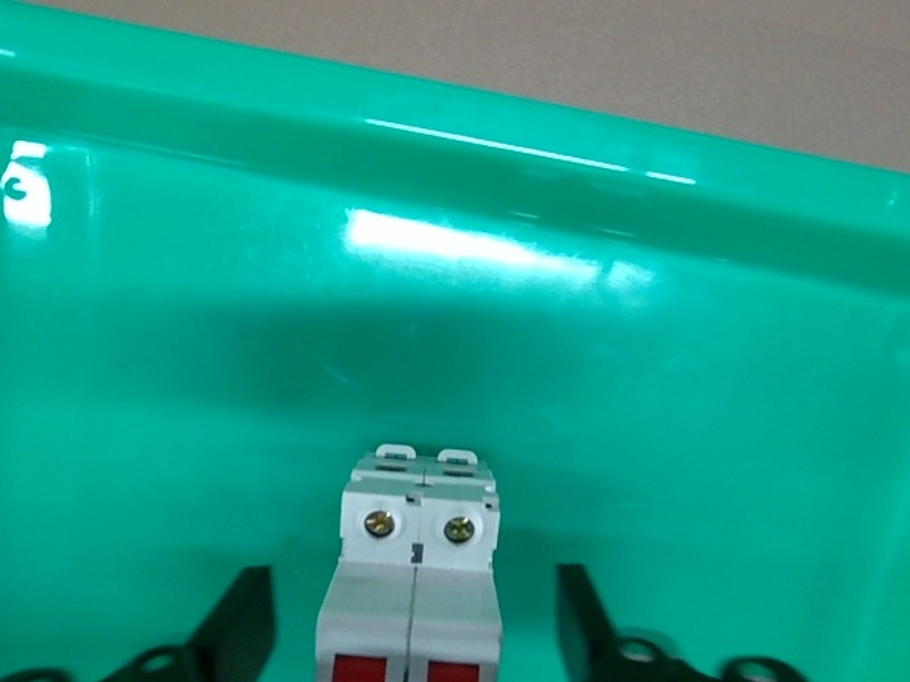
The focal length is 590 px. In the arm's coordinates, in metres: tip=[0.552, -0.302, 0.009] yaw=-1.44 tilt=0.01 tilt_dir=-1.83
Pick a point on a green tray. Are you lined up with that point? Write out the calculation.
Green tray: pixel (251, 266)
Going straight down, the gripper lands at: (414, 584)
Gap right in the picture: about -0.045 m
Gap up in the picture: about 0.088 m
Picture right, in the arm's axes = (cos(yaw), sin(yaw)) = (cos(-1.44), sin(-1.44)) = (0.130, -0.991)
Picture up, in the arm's axes = (-sin(yaw), cos(yaw)) = (0.991, 0.130)
Move = gap right * picture right + gap up * picture up = -0.045 * (0.130, -0.991) + 0.088 * (0.991, 0.130) = (0.081, 0.056) m
Target = tip + move = (0.552, -0.302) + (0.081, 0.056) = (0.633, -0.246) m
Length of the move = sqrt(0.081^2 + 0.056^2) = 0.098 m
Lined up (within 0.02 m)? 0.098 >= 0.02, so no
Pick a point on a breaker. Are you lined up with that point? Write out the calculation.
Breaker: pixel (410, 612)
Going straight down, the gripper lands at: (414, 584)
Gap right in the picture: about 0.002 m
Gap up in the picture: about 0.016 m, ignoring height (the point only appears below the landing spot because of the viewpoint)
Picture right, in the arm's axes = (cos(yaw), sin(yaw)) = (cos(-1.44), sin(-1.44)) = (0.130, -0.991)
Picture up, in the arm's axes = (-sin(yaw), cos(yaw)) = (0.991, 0.130)
Move = gap right * picture right + gap up * picture up = 0.002 * (0.130, -0.991) + 0.016 * (0.991, 0.130) = (0.016, 0.000) m
Target = tip + move = (0.552, -0.302) + (0.016, 0.000) = (0.568, -0.302) m
Length of the move = sqrt(0.016^2 + 0.000^2) = 0.016 m
Lined up (within 0.02 m)? 0.016 < 0.02, so yes
